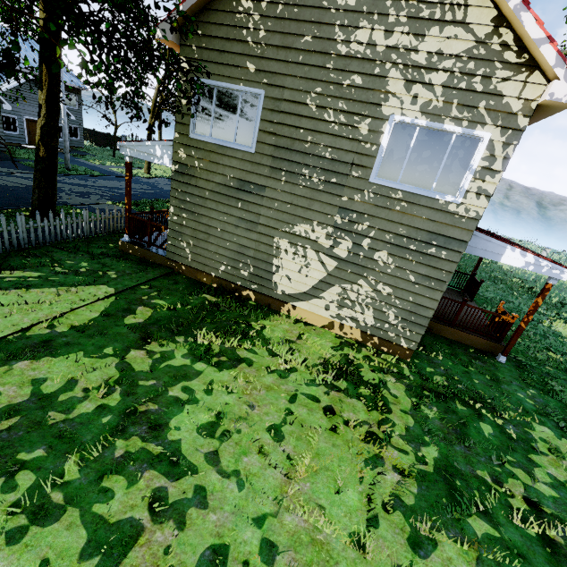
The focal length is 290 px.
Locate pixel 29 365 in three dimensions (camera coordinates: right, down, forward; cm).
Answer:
(-435, 140, 490)

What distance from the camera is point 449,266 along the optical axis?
21.9ft

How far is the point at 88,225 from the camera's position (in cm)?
1041

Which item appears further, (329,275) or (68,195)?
(68,195)

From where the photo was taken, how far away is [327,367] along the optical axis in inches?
264

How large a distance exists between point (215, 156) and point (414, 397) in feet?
25.6

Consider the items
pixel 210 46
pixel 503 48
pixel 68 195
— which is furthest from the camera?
pixel 68 195

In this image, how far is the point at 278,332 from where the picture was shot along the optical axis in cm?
706

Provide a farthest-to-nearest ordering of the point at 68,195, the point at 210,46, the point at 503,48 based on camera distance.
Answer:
the point at 68,195, the point at 210,46, the point at 503,48

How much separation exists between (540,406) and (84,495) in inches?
379

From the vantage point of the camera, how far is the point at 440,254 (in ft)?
21.8

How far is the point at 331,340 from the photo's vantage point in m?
7.79

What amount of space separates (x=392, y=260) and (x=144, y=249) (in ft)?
25.7

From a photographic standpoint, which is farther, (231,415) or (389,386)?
(389,386)

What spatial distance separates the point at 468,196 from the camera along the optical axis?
613 centimetres

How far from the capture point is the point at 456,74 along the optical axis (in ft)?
18.4

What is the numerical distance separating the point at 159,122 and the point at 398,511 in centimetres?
4920

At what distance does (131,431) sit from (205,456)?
3.86 feet

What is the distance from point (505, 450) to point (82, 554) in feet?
22.8

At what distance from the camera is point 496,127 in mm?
5637

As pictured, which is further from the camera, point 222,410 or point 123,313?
point 123,313

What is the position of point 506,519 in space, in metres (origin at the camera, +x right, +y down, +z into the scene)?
(3.37, 3.56, 4.33)

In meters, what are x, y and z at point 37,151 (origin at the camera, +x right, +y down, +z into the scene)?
(-9.22, -4.94, 10.71)
